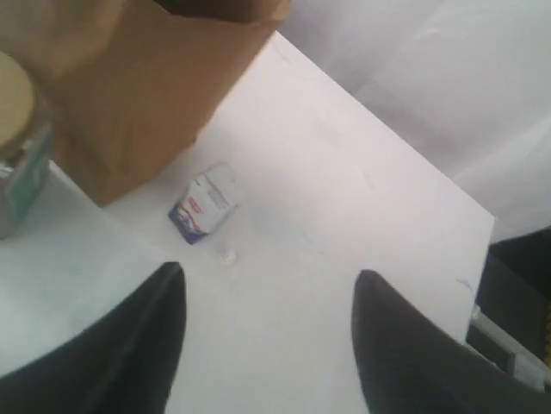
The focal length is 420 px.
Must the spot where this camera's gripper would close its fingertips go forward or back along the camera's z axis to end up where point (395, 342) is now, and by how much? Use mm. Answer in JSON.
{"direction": "back", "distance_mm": 32}

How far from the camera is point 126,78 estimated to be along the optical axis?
0.859ft

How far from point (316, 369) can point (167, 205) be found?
246mm

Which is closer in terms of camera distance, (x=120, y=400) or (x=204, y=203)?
(x=120, y=400)

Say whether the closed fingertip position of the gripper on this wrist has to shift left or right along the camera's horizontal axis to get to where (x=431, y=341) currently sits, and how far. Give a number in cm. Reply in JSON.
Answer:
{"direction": "right", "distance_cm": 3.1}

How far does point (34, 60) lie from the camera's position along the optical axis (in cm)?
27.4

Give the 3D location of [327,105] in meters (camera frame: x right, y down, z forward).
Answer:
(0.082, -0.128, 0.660)

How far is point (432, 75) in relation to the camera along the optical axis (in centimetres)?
66.8

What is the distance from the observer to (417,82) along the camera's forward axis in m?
0.687

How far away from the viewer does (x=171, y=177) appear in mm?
498

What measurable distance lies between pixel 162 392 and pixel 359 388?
17.42 inches

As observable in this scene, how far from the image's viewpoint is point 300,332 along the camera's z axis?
0.482 meters

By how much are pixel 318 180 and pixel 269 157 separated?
0.251ft

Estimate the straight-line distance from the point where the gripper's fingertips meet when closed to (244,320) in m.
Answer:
0.360

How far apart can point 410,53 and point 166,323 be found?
654mm

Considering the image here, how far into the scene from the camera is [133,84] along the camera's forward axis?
266 millimetres

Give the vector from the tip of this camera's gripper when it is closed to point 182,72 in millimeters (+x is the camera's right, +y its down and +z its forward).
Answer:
(-56, -103, 141)

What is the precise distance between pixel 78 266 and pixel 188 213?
119 mm

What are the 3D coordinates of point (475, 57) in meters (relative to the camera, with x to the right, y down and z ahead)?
(0.290, -0.189, 0.619)

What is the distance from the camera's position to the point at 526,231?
810mm

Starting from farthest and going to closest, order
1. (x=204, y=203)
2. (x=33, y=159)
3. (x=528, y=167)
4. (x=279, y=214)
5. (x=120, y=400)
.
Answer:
1. (x=528, y=167)
2. (x=279, y=214)
3. (x=204, y=203)
4. (x=33, y=159)
5. (x=120, y=400)

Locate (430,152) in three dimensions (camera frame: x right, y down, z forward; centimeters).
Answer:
(28.4, -6.6, 77.6)

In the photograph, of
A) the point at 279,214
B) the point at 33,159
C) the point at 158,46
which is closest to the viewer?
the point at 158,46

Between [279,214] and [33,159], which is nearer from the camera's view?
[33,159]

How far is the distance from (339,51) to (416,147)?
0.230 meters

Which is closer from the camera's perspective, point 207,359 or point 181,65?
point 181,65

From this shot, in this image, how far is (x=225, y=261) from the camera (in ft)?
1.577
